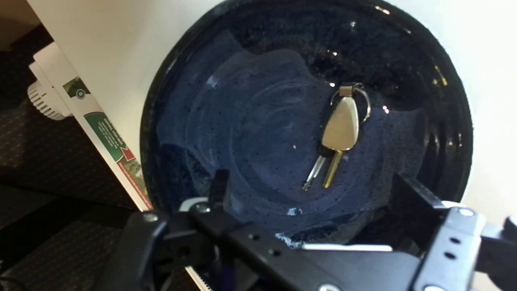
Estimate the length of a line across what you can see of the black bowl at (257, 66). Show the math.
True size ≈ 18.1 cm
Edges: (142, 120), (470, 120)
Size in pixels = 470 − 142 = 328 px
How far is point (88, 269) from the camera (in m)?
1.091
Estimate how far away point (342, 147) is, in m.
0.198
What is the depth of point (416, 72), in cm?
17.5
